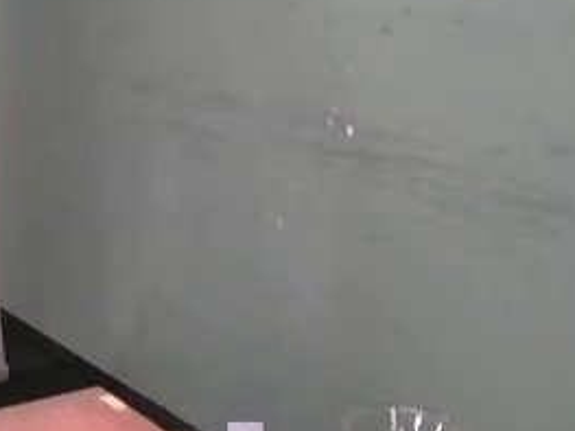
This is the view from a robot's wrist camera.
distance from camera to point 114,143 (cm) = 115.0
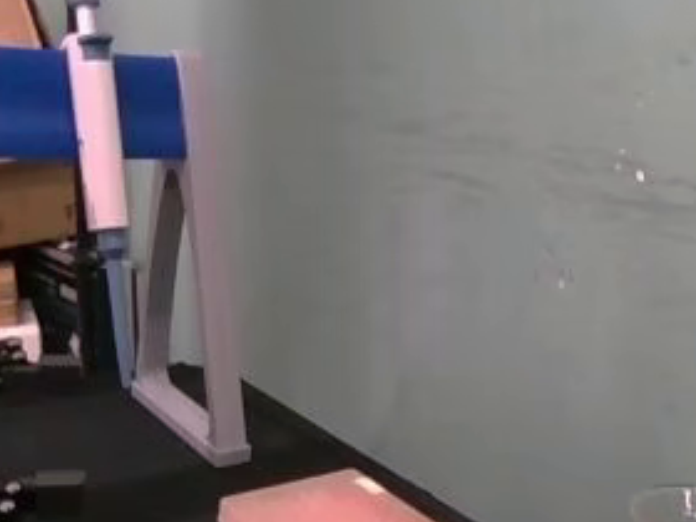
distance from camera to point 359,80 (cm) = 117.4
